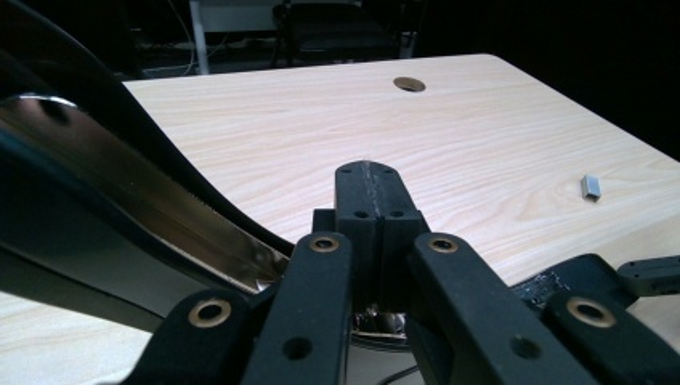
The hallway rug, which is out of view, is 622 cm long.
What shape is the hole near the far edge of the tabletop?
The hole is round.

In this image, is the spot located at [590, 186] over 0.9 m away from the camera? Write 1 for yes and 0 for no.
0

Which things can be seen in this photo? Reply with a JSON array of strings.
["black gripper", "light wood-grain tabletop", "hole in the tabletop", "small silver block", "large black object with a shiny metallic inside"]

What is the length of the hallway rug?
The hallway rug is 622 cm long.

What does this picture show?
A black robot gripper is held over a light wood-grain table, with a large dark object with a shiny inside on the left and a small silver block on the right.

